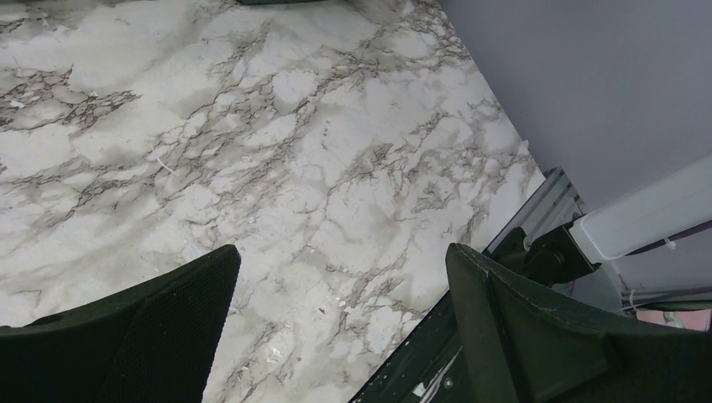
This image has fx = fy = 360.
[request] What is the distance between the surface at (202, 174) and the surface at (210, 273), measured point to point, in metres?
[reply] 0.275 m
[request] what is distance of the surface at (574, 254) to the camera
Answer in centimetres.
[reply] 42.3 cm
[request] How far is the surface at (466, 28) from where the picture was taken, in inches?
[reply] 27.6 in
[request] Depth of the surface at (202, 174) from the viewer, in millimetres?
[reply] 367 mm
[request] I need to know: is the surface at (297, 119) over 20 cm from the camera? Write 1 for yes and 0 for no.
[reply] 1
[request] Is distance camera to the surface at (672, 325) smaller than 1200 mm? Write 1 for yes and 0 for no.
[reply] 1
